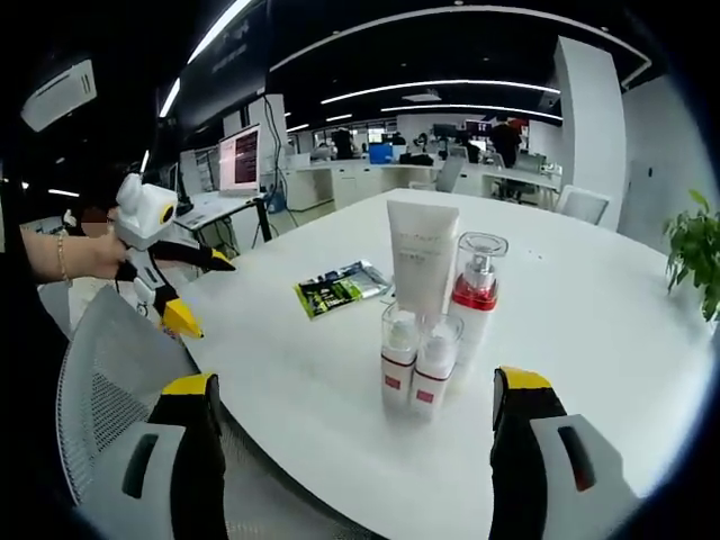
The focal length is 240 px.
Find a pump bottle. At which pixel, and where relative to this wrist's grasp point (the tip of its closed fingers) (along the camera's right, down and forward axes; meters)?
(475,295), offset (0.080, -0.037, 0.039)

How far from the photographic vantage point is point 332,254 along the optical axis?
560mm

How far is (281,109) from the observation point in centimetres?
383.9

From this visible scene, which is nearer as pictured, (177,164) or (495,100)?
(177,164)

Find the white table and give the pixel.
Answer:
[630, 338]

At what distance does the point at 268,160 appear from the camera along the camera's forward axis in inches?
148.21

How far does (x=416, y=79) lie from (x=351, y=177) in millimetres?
3157

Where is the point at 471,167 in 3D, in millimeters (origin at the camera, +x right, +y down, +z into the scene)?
(1382, -1245, 2409)

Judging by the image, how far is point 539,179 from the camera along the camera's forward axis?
200.8 centimetres

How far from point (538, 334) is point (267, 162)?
4.466m

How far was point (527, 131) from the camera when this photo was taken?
12.226ft

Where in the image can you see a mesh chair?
(107, 371)

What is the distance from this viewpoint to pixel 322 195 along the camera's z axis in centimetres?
385.6

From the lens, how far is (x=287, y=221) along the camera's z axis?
339.6 centimetres

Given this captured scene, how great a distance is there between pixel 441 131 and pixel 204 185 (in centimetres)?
527.8

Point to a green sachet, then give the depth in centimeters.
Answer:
(332,295), 41.0 centimeters

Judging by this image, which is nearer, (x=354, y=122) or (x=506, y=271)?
(x=506, y=271)

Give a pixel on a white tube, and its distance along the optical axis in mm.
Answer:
(422, 268), 196 mm

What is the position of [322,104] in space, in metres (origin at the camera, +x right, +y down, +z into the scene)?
(-0.796, -3.942, 4.573)

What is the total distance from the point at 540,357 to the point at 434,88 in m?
5.954

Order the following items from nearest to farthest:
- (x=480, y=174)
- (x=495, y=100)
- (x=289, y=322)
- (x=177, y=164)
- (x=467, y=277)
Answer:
(x=467, y=277)
(x=289, y=322)
(x=177, y=164)
(x=480, y=174)
(x=495, y=100)

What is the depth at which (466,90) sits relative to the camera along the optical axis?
12.722 feet
